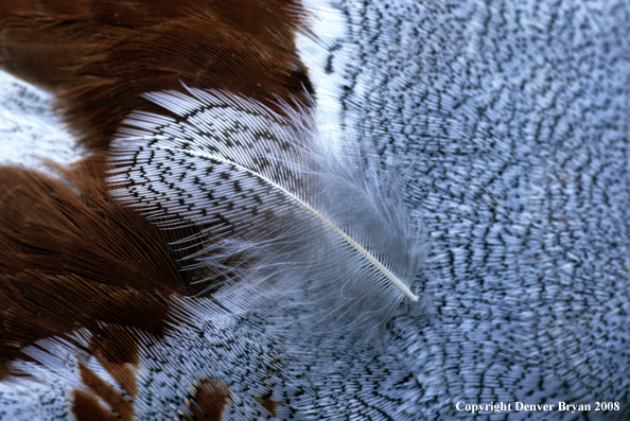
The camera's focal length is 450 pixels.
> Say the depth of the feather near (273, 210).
0.080 m
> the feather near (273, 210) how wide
0.036 m
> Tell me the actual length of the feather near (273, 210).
0.060 m
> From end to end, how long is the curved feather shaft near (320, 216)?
0.056 m
